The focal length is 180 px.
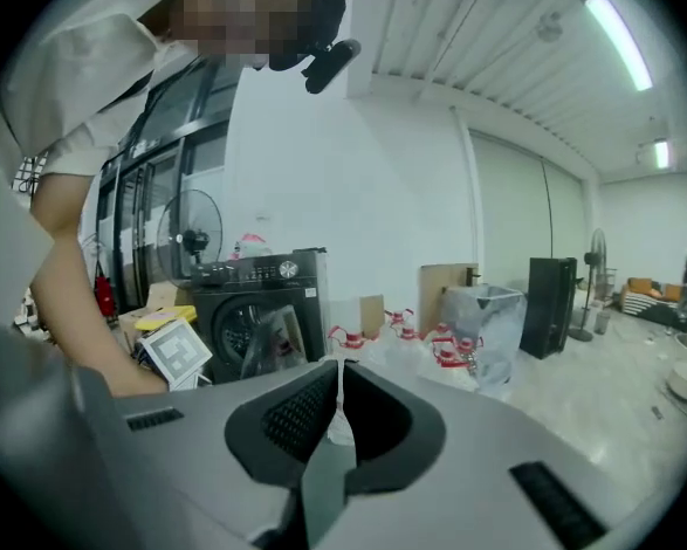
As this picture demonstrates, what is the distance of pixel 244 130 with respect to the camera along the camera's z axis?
126.9 cm

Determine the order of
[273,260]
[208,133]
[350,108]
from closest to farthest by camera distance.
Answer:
[273,260] → [350,108] → [208,133]

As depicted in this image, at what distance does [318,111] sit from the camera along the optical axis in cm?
123.1

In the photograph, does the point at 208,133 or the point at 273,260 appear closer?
the point at 273,260

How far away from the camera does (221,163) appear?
165.1 cm

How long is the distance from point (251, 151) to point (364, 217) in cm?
120.2

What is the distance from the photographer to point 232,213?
1.44 meters

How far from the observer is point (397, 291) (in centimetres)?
157.0

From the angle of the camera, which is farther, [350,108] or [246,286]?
[350,108]

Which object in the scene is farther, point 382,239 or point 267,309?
point 382,239

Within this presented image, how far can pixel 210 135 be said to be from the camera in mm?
1589

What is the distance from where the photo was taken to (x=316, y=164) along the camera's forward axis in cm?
134.4

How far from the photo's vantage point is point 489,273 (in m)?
1.75

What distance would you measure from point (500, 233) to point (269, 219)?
8.190ft

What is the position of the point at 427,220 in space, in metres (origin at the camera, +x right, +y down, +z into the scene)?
(0.737, -0.475, 1.435)

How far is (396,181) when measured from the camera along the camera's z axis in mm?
1367

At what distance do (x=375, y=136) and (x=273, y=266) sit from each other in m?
1.41

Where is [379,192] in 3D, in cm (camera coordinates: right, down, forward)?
(30.2, -68.9, 139.0)

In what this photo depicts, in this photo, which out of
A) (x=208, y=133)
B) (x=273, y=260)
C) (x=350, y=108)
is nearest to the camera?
(x=273, y=260)

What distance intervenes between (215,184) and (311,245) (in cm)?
148.0

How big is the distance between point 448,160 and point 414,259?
98.0 centimetres

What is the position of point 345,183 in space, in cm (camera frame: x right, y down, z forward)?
(1.7, -76.1, 137.8)

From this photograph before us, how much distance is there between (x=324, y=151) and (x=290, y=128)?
0.40 m
